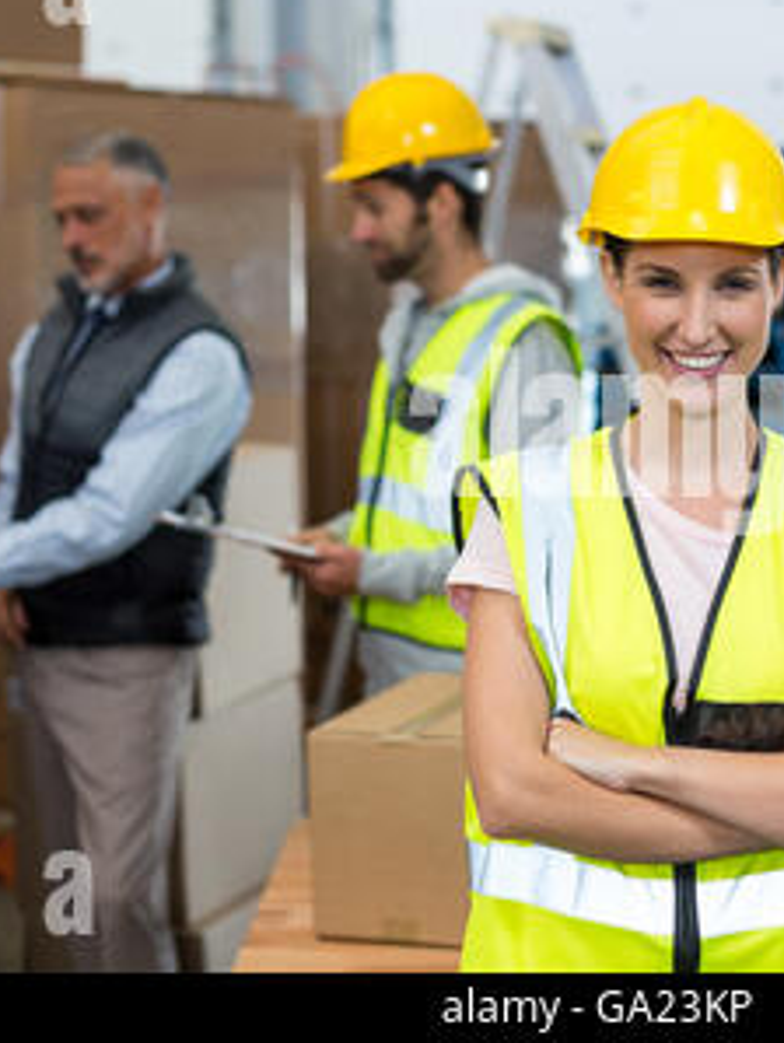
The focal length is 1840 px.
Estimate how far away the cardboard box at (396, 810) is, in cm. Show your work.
Edge pixels: (417, 675), (424, 946)
Physical span ≈ 36.6 cm
Apparent span = √((424 - 417)² + (946 - 675)²) = 271 px
Depth = focal length · physical span / apparent span = 1840 · 36.6 / 271 = 248.5 cm
